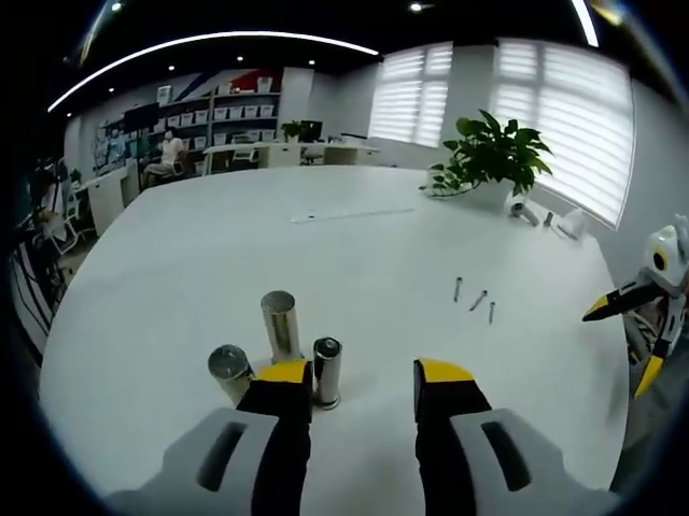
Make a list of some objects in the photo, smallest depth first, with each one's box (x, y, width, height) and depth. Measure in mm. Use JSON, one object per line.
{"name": "silver metal cylinder", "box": [208, 345, 46, 61], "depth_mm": 79}
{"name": "silver metal cylinder", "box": [313, 336, 29, 74], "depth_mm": 101}
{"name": "silver metal cylinder", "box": [261, 290, 43, 73], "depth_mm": 115}
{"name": "green potted plant", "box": [421, 110, 131, 93], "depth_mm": 602}
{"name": "white desk", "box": [203, 142, 176, 33], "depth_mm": 2330}
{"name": "green potted plant", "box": [281, 120, 22, 22], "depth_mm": 2628}
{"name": "white window blind", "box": [369, 43, 83, 104], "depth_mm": 2679}
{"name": "white storage bin", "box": [195, 110, 13, 15], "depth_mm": 2938}
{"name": "white storage bin", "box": [257, 77, 15, 17], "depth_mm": 3248}
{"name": "white storage bin", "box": [229, 106, 14, 13], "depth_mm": 3278}
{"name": "white storage bin", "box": [213, 133, 14, 13], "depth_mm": 3394}
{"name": "white storage bin", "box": [244, 105, 14, 13], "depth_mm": 3418}
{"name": "white storage bin", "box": [259, 104, 14, 14], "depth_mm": 3596}
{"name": "white storage bin", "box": [261, 130, 15, 12], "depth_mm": 3878}

